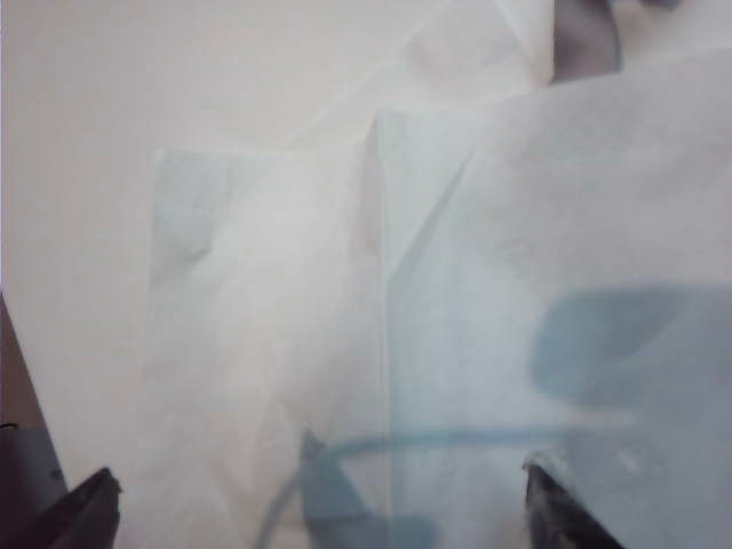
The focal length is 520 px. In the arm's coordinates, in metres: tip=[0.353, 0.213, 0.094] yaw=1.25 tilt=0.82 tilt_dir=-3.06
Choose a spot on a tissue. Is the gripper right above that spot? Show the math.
Tissue: pixel (287, 297)
Spot straight below the gripper: (418, 441)
Gap right in the image ≈ -0.045 m
Gap up in the image ≈ 0.042 m
Image right, in the arm's axes = (cos(yaw), sin(yaw)) = (cos(1.25), sin(1.25)) = (0.315, 0.949)
Image up, in the arm's axes = (-sin(yaw), cos(yaw)) = (-0.949, 0.315)
Move = gap right · image right + gap up · image up = -0.045 · (0.315, 0.949) + 0.042 · (-0.949, 0.315) = (-0.054, -0.029) m
Target = tip + move = (0.353, 0.213) + (-0.054, -0.029) = (0.299, 0.184) m
Distance to move = √((-0.054)² + (-0.029)²) = 0.061 m
Lined up (within 0.02 m)? 0.061 ≥ 0.02, so no
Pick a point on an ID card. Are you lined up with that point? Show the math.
ID card: pixel (618, 344)
Spot straight below the gripper: (418, 441)
Gap right in the image ≈ 0.052 m
Gap up in the image ≈ 0.027 m
Image right, in the arm's axes = (cos(yaw), sin(yaw)) = (cos(1.25), sin(1.25)) = (0.315, 0.949)
Image up, in the arm's axes = (-sin(yaw), cos(yaw)) = (-0.949, 0.315)
Move = gap right · image right + gap up · image up = 0.052 · (0.315, 0.949) + 0.027 · (-0.949, 0.315) = (-0.009, 0.058) m
Target = tip + move = (0.353, 0.213) + (-0.009, 0.058) = (0.344, 0.271) m
Distance to move = √((-0.009)² + 0.058²) = 0.059 m
Lined up (within 0.02 m)? 0.059 ≥ 0.02, so no
